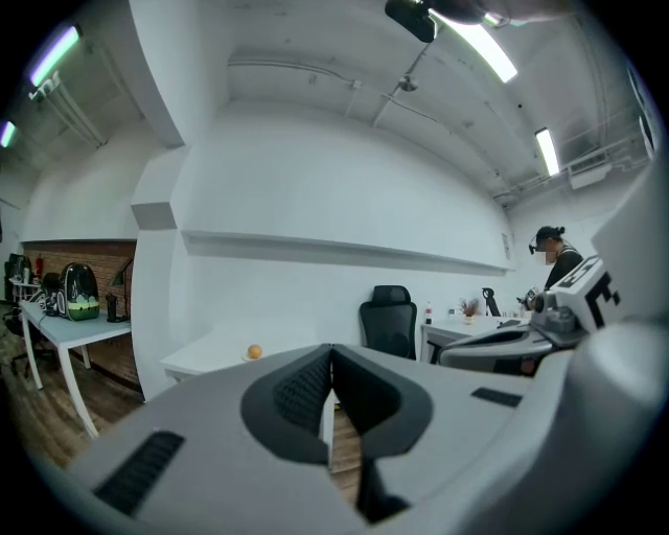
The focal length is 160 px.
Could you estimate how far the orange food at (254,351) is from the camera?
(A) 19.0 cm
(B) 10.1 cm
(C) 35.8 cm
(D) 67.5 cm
D
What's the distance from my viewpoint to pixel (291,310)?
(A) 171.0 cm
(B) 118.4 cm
B
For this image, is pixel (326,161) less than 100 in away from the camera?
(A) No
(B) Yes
B
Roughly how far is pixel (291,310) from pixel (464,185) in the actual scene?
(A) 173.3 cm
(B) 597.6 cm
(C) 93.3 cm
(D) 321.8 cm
D
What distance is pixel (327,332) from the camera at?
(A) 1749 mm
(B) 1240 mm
B
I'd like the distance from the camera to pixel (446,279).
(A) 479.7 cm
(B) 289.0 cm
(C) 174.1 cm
C
